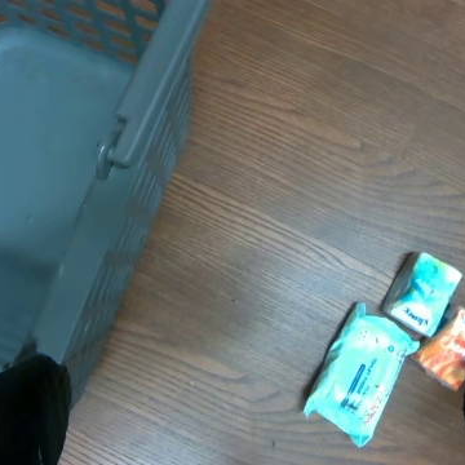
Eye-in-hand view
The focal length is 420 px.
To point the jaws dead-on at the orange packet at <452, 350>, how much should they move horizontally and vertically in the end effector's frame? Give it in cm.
right by 19.1 and down by 22.1

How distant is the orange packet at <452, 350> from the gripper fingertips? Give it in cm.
38.9

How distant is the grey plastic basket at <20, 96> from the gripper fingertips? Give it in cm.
44.7

